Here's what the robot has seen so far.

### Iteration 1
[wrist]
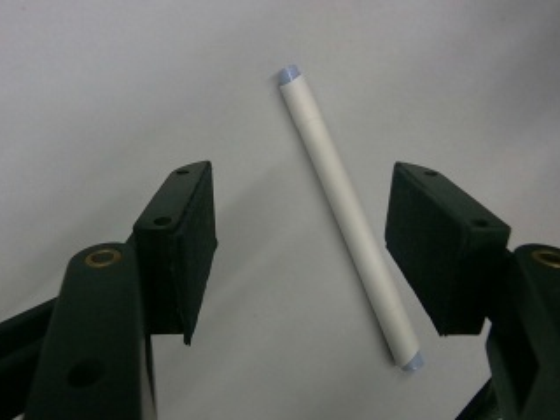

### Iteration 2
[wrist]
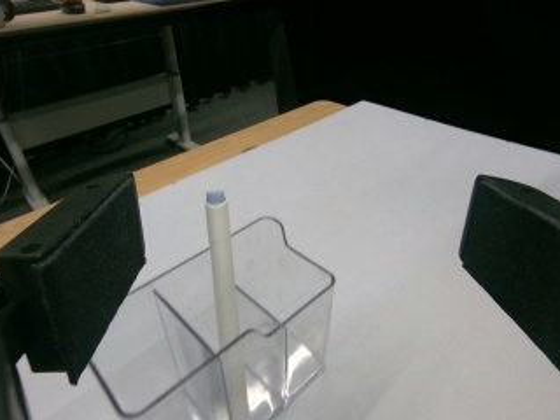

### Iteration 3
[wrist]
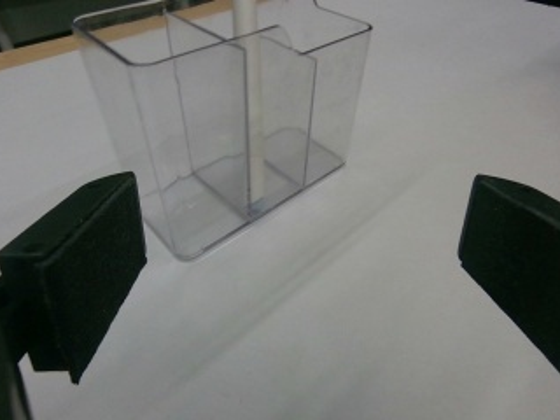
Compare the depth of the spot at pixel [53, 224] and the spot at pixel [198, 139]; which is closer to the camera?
The spot at pixel [53, 224]
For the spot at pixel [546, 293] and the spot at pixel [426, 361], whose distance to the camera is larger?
The spot at pixel [426, 361]
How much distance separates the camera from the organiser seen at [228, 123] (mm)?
Roughly 159 millimetres
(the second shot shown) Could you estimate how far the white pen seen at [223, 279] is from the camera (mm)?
Roughly 215 millimetres
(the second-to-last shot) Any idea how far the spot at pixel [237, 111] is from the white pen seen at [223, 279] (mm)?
Roughly 2373 millimetres
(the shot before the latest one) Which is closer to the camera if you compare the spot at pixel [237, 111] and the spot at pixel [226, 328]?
The spot at pixel [226, 328]
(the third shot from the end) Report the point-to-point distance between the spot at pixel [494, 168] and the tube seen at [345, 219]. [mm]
Roughly 88 millimetres
